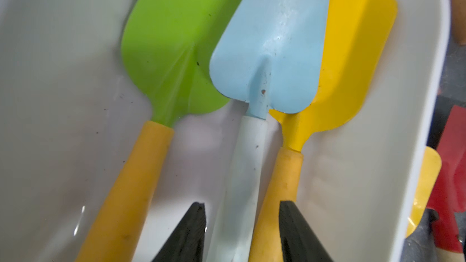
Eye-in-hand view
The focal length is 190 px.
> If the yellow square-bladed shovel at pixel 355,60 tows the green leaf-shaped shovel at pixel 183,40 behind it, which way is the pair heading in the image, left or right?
Right.
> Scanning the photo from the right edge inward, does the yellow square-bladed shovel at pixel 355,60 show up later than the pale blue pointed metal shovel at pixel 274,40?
No.
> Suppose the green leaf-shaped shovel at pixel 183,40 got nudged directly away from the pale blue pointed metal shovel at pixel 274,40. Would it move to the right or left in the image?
Left.
